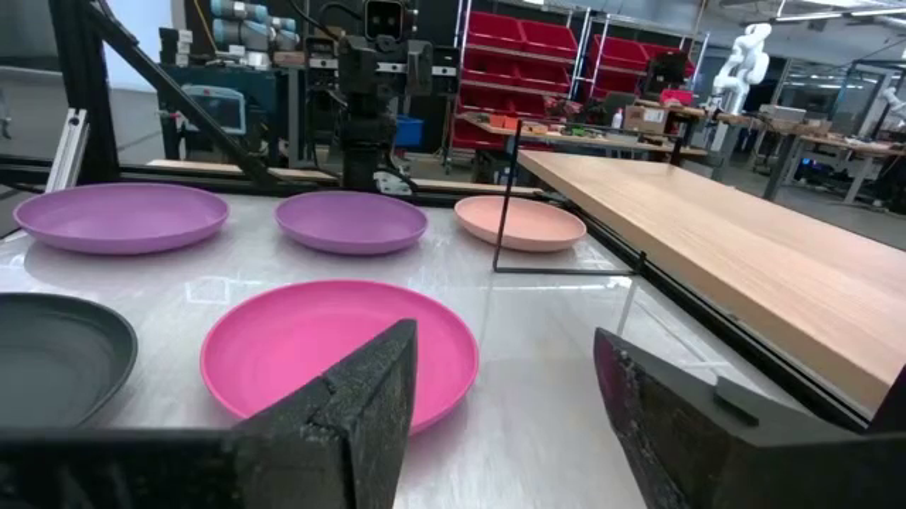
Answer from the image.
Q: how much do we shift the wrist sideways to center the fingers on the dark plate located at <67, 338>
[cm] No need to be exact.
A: Roughly 28 cm to the left for the dark plate located at <67, 338>.
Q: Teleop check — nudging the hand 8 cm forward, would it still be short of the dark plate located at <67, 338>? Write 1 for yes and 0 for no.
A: 1
